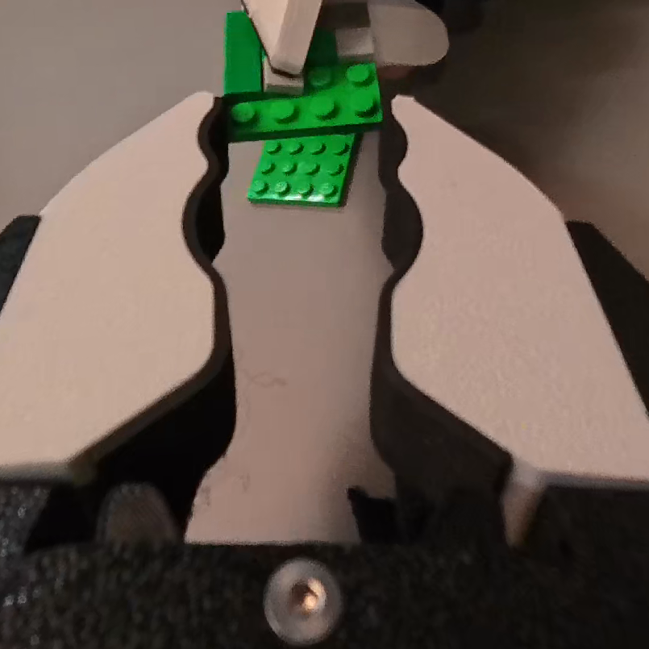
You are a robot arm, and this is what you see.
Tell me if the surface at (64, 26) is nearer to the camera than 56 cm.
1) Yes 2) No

1

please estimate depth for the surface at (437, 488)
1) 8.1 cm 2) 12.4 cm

1

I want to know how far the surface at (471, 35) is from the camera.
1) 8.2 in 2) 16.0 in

1

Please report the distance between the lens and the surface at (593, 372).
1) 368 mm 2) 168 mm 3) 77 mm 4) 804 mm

3

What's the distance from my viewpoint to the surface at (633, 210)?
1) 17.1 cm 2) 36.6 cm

1

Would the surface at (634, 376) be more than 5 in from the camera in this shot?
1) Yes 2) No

2

